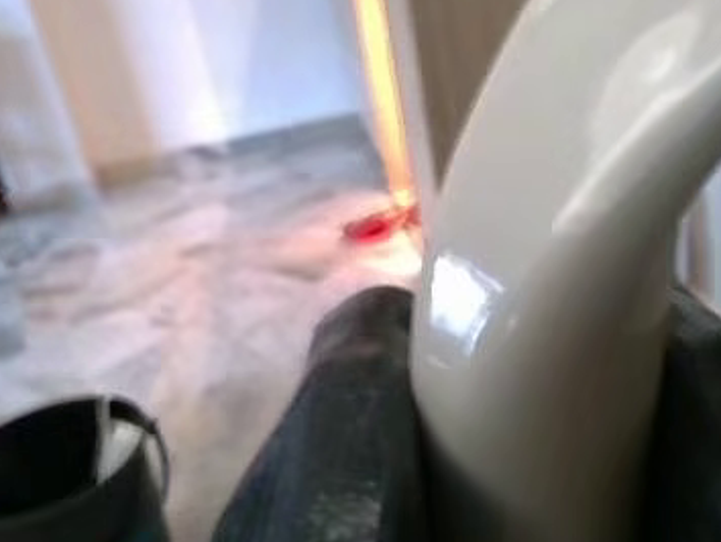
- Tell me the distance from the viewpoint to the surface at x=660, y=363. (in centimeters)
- 6.5 centimeters
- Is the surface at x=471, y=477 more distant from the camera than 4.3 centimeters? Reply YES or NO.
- YES
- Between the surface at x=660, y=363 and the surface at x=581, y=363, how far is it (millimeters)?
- 10 millimeters
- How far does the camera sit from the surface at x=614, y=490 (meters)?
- 0.065 meters
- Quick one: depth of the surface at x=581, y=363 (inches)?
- 2.3 inches
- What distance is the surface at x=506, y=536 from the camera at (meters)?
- 0.068 meters
